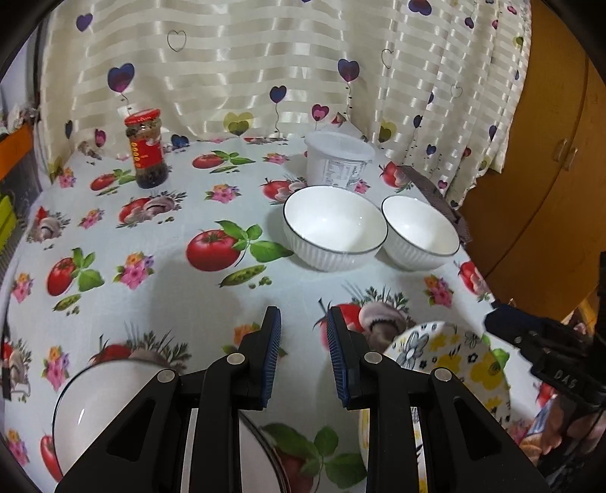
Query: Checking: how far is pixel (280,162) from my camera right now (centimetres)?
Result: Roughly 45.4 centimetres.
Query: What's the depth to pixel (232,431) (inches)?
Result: Somewhere near 1.9 inches.
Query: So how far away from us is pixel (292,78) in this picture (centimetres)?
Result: It's roughly 42.0 centimetres from the lens.
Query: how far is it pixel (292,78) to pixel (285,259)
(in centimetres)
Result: Looks like 43.0 centimetres.
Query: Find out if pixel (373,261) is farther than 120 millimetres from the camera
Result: yep
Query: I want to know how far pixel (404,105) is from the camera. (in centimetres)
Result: About 51.3 centimetres.
